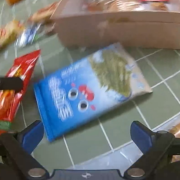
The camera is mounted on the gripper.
The estimate for the length of the blue seaweed snack bag near column 89, row 88 is 15.2 cm.
The distance from the camera to the blue seaweed snack bag near column 89, row 88 is 22.4 cm.
